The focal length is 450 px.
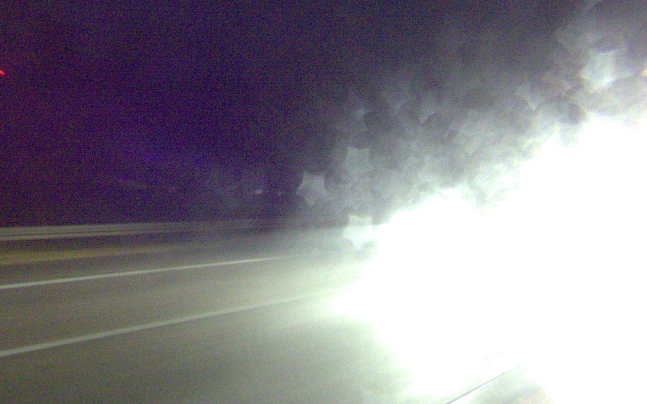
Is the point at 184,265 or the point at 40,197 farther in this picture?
the point at 40,197

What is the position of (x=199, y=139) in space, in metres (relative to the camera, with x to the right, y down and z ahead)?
(-6.09, -2.94, 21.60)

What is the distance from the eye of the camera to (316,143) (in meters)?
26.2

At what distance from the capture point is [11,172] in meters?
18.8

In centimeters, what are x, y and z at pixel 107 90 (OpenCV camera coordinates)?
(-1014, -504, 2048)

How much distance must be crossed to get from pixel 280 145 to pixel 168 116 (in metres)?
6.26

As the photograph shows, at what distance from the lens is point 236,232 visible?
1631 cm

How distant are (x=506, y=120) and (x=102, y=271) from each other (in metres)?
38.5

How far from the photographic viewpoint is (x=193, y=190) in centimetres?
1924

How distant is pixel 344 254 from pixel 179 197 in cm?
1048

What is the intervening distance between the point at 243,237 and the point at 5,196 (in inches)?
340

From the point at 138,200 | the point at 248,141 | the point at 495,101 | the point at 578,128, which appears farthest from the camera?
the point at 578,128

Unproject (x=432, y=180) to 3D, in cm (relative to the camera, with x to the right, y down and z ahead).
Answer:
(715, -140, 2965)

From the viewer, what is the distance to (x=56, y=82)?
18.0m

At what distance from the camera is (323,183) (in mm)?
24086

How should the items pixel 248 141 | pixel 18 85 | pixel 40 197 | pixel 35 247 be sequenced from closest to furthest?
pixel 35 247 < pixel 18 85 < pixel 40 197 < pixel 248 141

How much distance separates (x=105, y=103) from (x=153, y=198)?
4.36 m

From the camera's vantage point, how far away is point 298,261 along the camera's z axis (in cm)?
1027

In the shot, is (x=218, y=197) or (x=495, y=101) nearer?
(x=218, y=197)

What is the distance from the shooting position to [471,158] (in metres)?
35.5

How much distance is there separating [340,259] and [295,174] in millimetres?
12380

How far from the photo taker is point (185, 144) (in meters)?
21.0

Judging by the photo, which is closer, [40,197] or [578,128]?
[40,197]
